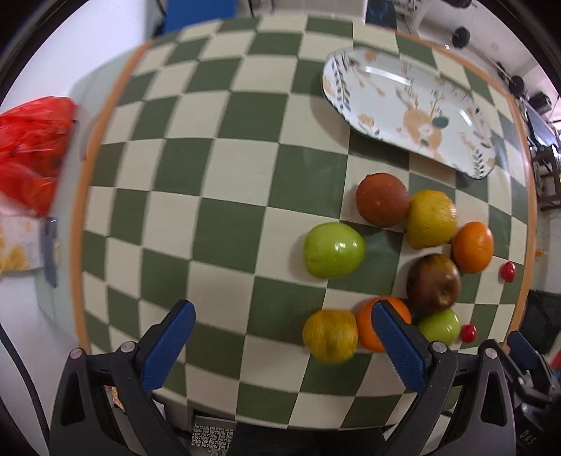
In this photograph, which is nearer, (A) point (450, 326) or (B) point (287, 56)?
(A) point (450, 326)

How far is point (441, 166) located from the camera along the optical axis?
21.9 cm

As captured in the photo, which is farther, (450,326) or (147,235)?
(147,235)

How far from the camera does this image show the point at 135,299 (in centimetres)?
24.9

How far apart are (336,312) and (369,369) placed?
4.72 inches

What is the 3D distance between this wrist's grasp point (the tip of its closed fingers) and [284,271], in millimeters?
104

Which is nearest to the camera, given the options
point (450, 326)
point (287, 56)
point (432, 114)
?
point (450, 326)

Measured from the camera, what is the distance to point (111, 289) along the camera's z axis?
0.831ft

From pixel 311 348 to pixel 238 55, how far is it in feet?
1.329

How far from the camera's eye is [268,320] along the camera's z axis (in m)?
0.236

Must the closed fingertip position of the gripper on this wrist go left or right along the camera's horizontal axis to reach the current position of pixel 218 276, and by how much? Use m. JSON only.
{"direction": "left", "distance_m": 0.074}

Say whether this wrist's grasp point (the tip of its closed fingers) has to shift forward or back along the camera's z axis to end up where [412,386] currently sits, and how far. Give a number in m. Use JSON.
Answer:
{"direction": "back", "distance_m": 0.069}

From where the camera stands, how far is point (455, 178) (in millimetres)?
217

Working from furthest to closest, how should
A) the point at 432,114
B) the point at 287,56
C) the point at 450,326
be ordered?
the point at 287,56 > the point at 432,114 > the point at 450,326

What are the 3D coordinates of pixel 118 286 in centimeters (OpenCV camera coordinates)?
(-24.9, 7.4, 25.2)

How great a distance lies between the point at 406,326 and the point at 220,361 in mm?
243

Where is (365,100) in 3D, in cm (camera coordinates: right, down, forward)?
(10.6, -17.5, 21.8)

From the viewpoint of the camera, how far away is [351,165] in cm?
22.8

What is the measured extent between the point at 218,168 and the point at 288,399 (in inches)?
12.43

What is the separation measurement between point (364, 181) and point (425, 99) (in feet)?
0.636

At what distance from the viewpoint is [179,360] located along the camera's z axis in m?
0.246

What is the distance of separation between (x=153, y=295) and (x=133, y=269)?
4.9 cm

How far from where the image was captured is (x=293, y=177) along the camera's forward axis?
0.763ft

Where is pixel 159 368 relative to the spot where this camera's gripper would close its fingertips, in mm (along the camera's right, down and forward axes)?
(-53, 22, -61)

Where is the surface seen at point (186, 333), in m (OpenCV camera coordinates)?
(-0.052, 0.051, 0.099)

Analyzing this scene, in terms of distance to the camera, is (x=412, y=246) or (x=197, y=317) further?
(x=197, y=317)

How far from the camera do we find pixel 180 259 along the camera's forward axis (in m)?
0.243
